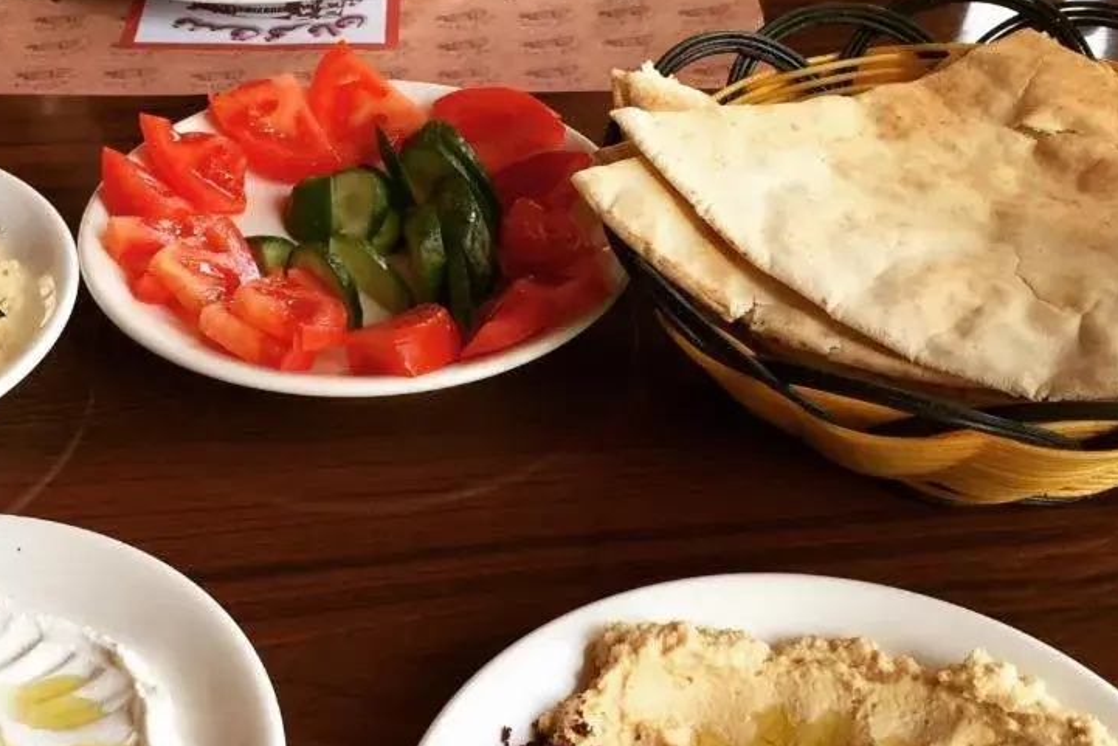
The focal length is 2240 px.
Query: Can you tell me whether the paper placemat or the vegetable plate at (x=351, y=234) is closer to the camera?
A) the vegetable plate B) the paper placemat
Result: A
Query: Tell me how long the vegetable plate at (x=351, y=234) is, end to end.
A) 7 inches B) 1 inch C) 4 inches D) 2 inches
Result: A
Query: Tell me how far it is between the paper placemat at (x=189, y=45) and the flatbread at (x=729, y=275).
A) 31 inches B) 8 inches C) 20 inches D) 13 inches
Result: D
